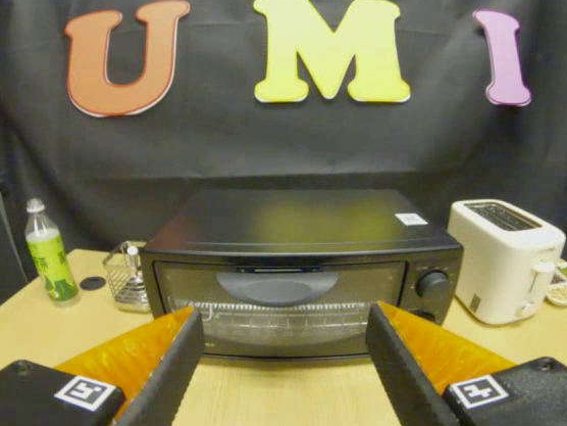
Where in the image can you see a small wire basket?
(126,276)

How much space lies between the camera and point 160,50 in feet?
2.012

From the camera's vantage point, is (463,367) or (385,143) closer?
(463,367)

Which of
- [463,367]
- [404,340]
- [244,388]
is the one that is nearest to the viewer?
[463,367]

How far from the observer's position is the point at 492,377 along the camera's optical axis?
0.070 metres

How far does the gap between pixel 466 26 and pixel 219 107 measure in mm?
657

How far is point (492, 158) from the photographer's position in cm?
70.4

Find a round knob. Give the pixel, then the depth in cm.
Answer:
(433, 284), 30.0 cm

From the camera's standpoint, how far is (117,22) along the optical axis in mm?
587

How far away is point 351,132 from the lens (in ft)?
2.221

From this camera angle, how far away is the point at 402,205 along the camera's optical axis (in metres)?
0.421

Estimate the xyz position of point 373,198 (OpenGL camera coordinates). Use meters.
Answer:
(0.126, 0.022, -0.454)

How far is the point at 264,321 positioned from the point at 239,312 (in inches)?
1.22

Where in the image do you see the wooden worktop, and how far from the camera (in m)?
[288,421], 0.287 m

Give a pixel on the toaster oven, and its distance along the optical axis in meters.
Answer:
[298, 273], 0.302 meters

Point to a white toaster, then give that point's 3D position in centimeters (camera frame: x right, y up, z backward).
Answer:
(504,257), at (28.7, -7.3, -36.4)

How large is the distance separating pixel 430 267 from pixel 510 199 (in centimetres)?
63.9

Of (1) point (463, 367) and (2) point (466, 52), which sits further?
(2) point (466, 52)

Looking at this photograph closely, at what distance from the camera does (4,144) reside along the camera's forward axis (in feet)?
2.078

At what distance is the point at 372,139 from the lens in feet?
2.229

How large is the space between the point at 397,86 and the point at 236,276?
60.8 cm

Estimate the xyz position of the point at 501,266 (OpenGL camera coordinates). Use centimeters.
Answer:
(28.7, -8.6, -37.0)

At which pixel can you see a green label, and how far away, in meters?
(48, 254), 0.423 meters
